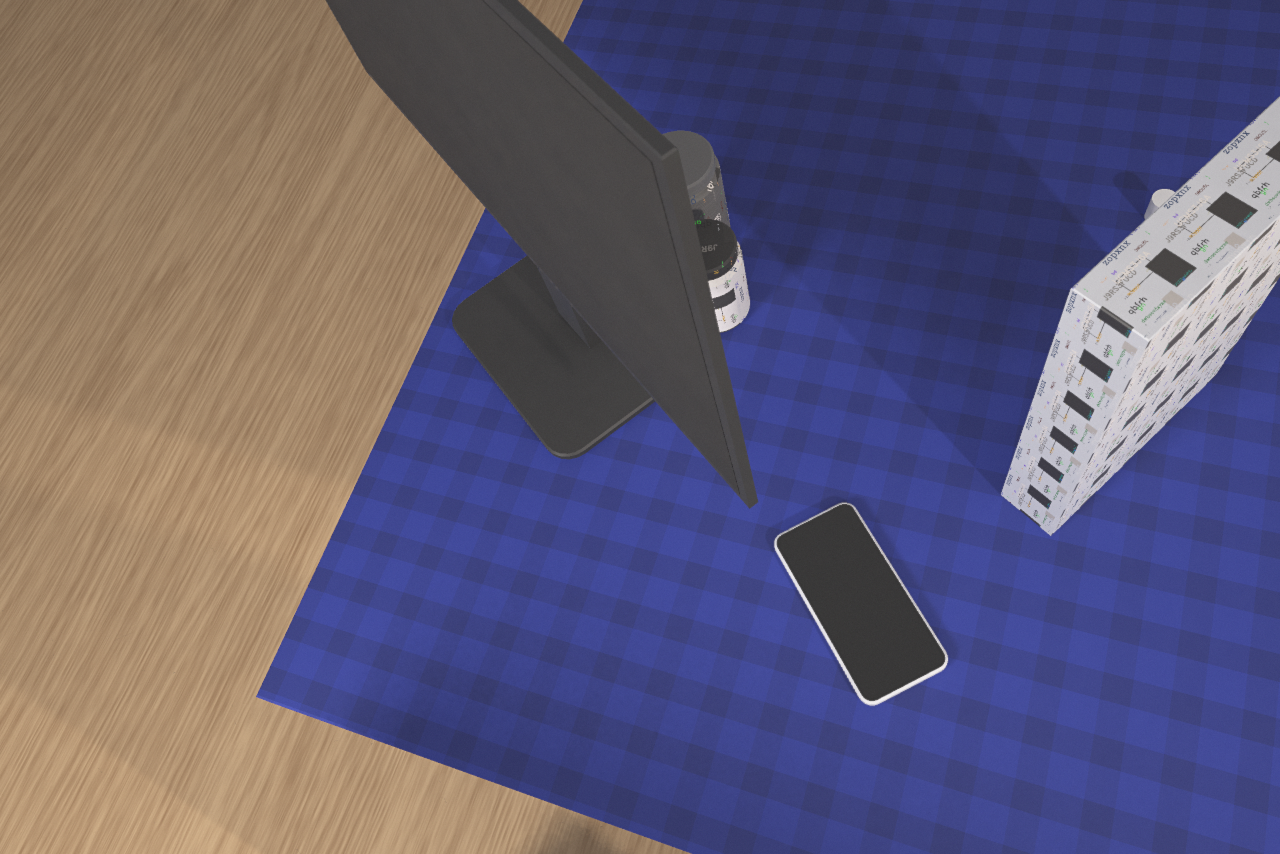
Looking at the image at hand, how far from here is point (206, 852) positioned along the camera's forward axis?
5.132ft

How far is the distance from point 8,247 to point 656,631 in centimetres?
207.4

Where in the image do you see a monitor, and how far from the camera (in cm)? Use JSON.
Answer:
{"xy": [570, 220], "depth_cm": 60.6}

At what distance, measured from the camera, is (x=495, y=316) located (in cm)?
99.7

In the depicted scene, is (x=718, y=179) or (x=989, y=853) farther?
(x=718, y=179)

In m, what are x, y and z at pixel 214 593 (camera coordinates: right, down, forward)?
(-0.743, 0.291, 1.761)

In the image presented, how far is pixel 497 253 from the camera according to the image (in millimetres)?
1044

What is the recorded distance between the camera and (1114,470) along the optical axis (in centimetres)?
80.7

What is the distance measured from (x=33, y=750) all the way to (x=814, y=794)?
1.51 metres

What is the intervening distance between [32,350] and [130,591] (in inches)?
25.44

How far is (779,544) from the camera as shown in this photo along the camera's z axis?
84.2 centimetres

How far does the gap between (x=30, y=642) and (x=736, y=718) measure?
5.024 feet

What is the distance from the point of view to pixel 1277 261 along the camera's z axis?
658mm

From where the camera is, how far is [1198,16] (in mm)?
1008

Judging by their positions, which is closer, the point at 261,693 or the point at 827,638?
the point at 827,638

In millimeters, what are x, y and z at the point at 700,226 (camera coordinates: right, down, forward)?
(53, -176, 884)

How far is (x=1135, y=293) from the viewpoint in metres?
0.55
